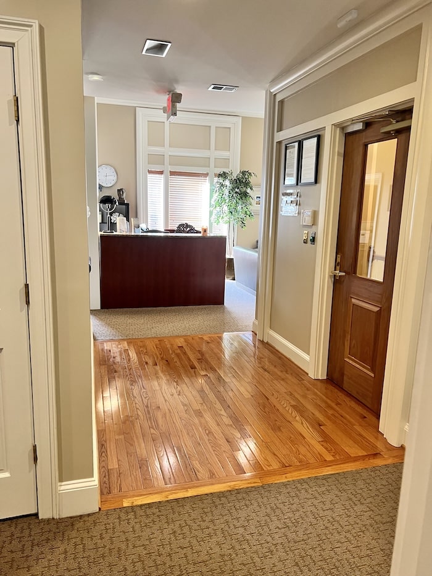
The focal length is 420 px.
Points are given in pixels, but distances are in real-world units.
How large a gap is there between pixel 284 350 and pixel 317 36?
106 inches

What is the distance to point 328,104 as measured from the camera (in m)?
3.35

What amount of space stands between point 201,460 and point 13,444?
104 cm

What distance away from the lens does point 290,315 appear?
4.09 metres

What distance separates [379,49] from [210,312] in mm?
3751

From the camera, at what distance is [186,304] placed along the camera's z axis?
6078 mm

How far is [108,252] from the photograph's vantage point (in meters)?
5.61

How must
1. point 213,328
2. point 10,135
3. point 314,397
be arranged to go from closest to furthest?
point 10,135
point 314,397
point 213,328

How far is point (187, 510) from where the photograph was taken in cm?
205

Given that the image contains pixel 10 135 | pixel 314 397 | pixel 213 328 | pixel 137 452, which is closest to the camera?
pixel 10 135

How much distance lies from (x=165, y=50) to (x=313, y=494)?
339 cm

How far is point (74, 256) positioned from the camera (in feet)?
6.07

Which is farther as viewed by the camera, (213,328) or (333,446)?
(213,328)

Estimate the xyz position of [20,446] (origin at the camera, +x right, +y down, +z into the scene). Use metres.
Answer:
(-0.88, 0.71, 1.91)

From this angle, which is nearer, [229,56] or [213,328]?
[229,56]

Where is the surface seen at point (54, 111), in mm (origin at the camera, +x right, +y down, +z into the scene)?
(-661, -720, 1727)

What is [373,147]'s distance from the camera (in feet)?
9.91

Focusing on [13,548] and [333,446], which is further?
[333,446]

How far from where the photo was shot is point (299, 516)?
2025mm

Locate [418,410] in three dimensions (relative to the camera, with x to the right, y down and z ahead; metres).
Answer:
(0.24, 0.15, 0.51)

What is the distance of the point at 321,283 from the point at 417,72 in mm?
1640

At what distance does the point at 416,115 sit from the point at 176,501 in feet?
8.08

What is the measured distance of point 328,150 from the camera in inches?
131
